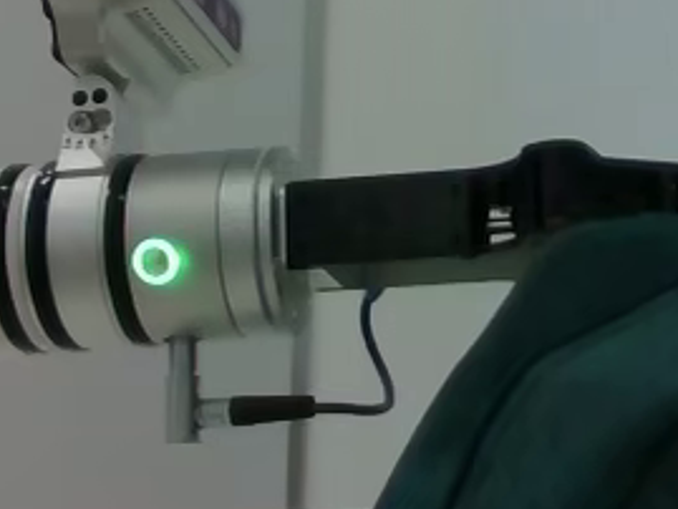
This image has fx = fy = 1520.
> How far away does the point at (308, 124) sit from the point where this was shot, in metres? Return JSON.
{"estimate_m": 1.422}
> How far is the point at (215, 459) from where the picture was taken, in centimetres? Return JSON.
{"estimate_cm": 150.5}
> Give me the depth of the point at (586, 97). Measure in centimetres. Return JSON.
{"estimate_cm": 92.2}
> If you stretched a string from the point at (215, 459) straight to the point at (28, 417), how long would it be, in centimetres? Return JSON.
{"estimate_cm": 18.0}
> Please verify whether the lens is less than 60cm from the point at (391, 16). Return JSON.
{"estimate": false}
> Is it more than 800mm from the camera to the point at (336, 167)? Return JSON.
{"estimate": true}
